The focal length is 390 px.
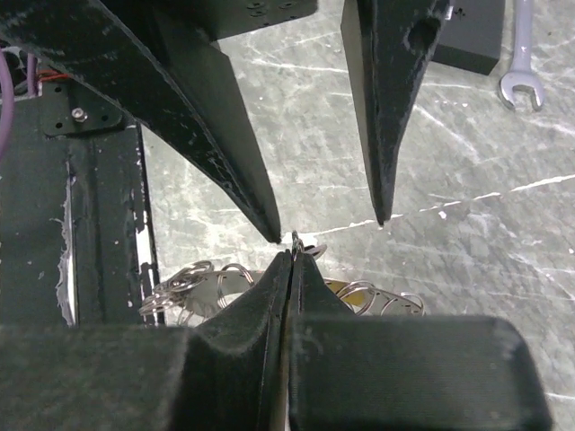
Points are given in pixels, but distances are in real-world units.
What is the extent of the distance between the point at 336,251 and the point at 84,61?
0.907 feet

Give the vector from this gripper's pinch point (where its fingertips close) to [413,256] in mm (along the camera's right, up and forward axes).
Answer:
(107, -18, 187)

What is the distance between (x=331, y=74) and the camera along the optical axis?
40.3 centimetres

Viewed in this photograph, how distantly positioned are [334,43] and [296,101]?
0.09 metres

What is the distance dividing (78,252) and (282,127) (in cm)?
21.0

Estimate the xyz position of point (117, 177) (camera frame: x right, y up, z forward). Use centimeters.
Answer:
(-15.2, 3.4, 35.8)

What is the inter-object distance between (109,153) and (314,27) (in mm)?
251

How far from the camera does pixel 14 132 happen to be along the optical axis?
0.37 m

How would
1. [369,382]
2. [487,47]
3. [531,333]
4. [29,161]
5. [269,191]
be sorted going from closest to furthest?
[369,382]
[269,191]
[531,333]
[29,161]
[487,47]

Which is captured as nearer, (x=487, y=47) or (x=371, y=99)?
(x=371, y=99)

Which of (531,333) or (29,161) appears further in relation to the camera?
(29,161)

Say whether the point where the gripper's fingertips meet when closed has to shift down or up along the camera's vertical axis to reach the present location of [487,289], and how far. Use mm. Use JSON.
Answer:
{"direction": "down", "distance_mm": 46}

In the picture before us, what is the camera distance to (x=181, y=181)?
0.36 meters

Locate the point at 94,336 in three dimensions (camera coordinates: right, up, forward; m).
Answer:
(-0.016, -0.010, 0.034)

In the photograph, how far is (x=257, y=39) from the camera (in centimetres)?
41.7

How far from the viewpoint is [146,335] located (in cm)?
3.4

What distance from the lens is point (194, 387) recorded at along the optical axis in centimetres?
3.7

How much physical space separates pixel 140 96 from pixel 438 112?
359 mm

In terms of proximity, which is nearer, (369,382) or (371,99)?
(369,382)

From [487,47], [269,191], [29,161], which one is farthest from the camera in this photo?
[487,47]

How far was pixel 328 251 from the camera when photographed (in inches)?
13.27

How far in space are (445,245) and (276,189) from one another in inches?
6.30

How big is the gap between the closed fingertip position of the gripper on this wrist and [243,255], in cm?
19.2

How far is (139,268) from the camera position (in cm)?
33.2

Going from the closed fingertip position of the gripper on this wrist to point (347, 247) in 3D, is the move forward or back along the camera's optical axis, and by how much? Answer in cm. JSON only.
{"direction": "forward", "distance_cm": 18.9}

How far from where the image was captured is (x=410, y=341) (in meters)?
0.03

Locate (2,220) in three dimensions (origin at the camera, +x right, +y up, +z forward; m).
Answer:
(-0.240, -0.004, 0.340)
